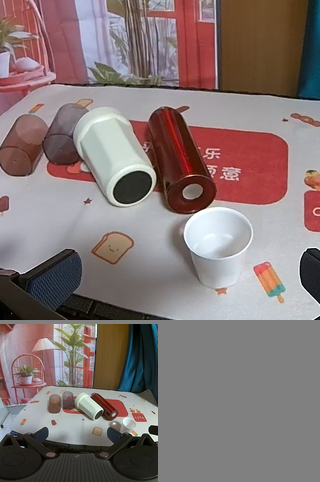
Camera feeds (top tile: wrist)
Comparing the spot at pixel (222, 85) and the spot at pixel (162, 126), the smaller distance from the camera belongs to the spot at pixel (162, 126).
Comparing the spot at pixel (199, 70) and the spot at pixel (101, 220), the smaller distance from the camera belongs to the spot at pixel (101, 220).
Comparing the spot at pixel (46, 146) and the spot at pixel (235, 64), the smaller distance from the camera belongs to the spot at pixel (46, 146).
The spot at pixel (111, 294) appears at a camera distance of 34.2cm.
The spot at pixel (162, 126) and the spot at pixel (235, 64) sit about 43.5cm from each other.
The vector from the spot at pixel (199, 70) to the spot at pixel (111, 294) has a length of 72.4cm.
